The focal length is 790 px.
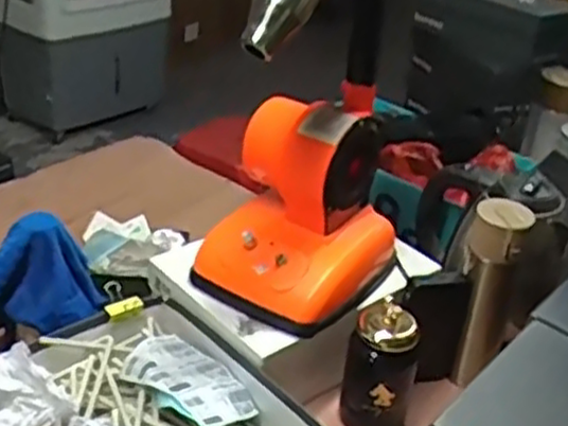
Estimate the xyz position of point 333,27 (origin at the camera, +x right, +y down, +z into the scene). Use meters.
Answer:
(0.055, -0.208, 0.888)

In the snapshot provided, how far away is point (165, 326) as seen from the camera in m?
0.945

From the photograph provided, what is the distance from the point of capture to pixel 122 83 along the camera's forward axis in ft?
9.185

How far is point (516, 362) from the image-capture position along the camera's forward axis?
1.885 feet

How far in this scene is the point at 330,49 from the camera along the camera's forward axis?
908mm

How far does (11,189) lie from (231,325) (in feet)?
1.879

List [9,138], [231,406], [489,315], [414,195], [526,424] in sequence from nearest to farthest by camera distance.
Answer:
[526,424], [231,406], [489,315], [414,195], [9,138]

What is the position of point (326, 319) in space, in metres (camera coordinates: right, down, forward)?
(0.047, 0.116, 0.865)

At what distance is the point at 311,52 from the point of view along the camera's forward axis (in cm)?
94.8

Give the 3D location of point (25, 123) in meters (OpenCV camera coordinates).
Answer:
(-0.887, -0.308, 2.747)

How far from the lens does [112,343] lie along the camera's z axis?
2.904ft

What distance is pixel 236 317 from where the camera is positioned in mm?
871

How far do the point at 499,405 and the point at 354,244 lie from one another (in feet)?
1.290

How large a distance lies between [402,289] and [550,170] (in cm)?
36.5

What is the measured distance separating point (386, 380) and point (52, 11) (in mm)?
2043

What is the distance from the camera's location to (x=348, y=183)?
941 mm

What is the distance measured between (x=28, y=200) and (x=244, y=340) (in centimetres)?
57.3

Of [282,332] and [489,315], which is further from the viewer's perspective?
[489,315]

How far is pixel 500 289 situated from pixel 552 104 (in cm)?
43.8

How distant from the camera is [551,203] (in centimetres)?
92.5

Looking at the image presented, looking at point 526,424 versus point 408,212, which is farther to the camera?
point 408,212

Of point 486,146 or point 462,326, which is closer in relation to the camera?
point 462,326

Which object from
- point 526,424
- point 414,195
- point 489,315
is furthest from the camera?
point 414,195
